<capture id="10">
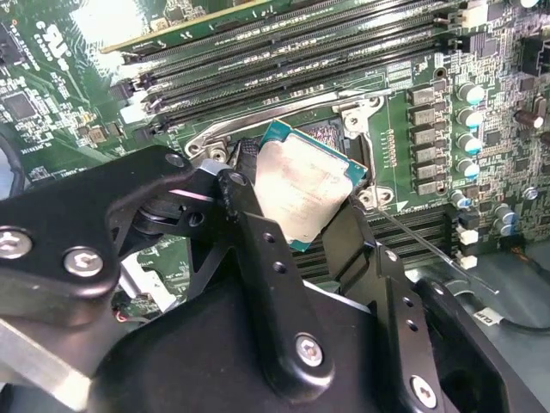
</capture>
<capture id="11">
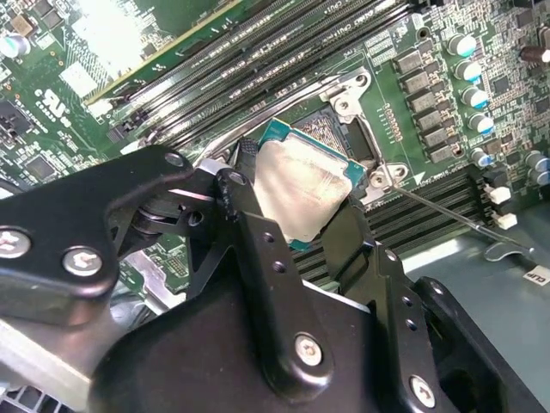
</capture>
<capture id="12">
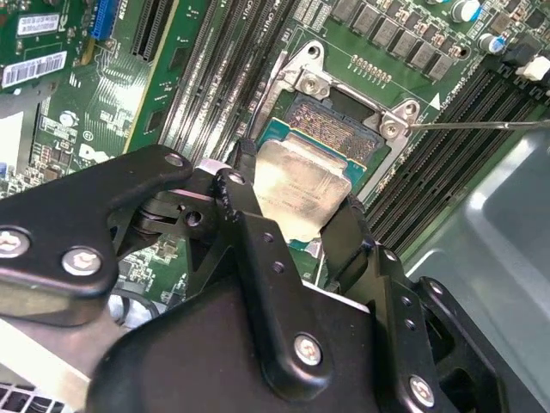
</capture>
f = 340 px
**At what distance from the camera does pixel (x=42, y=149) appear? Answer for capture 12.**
177 mm.

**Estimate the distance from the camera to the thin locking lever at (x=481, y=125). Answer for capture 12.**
129 mm.

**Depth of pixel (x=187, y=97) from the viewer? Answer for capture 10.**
162 mm.

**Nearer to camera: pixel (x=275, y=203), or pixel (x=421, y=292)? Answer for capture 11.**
Pixel (x=421, y=292).

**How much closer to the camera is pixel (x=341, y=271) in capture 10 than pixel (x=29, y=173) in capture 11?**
56 mm.

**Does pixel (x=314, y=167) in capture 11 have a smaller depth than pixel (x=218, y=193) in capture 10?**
No.

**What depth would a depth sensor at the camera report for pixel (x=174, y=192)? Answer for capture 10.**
99 mm.

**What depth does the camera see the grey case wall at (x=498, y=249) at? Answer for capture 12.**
167 mm.

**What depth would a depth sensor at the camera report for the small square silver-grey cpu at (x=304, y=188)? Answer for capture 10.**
142 mm.

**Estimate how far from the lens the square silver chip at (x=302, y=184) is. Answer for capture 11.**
141 mm.

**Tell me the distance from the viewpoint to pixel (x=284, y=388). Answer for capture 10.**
58 mm.

